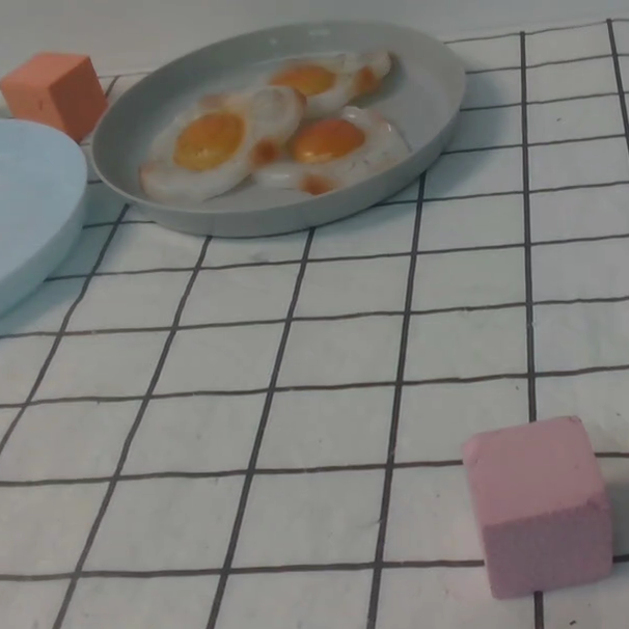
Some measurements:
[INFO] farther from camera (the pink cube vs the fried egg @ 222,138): the fried egg
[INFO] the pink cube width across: 3.4 centimetres
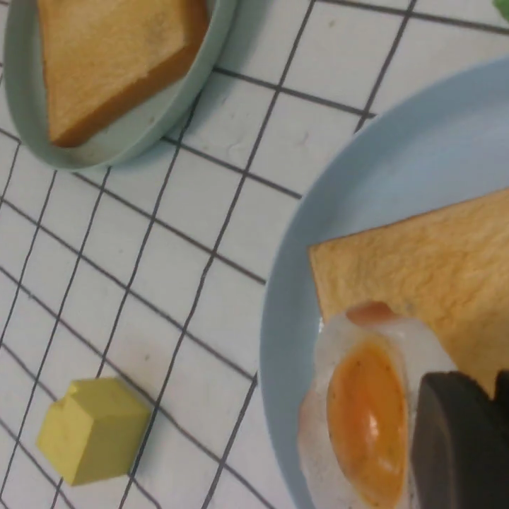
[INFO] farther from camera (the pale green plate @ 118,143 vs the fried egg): the pale green plate
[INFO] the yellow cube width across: 5.2 centimetres
